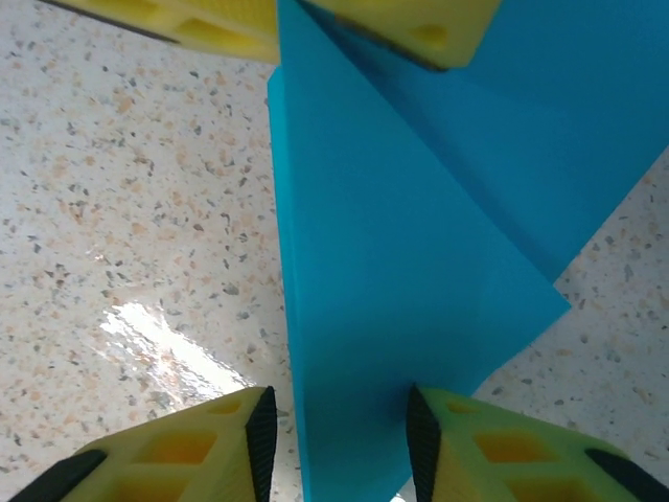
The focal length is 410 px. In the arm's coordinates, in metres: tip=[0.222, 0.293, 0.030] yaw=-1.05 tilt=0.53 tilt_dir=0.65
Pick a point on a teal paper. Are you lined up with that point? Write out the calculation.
Teal paper: at (410, 290)
Where the gripper would land: (345, 393)
Gap right in the picture ≈ 0.016 m
Gap up in the picture ≈ 0.026 m
Picture right, in the arm's axes = (cos(yaw), sin(yaw)) = (cos(-1.05), sin(-1.05)) = (0.498, -0.867)
Picture up, in the arm's axes = (-sin(yaw), cos(yaw)) = (0.867, 0.498)
Move = gap right · picture right + gap up · picture up = 0.016 · (0.498, -0.867) + 0.026 · (0.867, 0.498) = (0.031, -0.001) m
Goal = tip + move = (0.222, 0.293) + (0.031, -0.001) = (0.253, 0.292) m
Distance to move = √(0.031² + (-0.001)²) = 0.031 m
Lined up (within 0.02 m)? 0.031 ≥ 0.02, so no
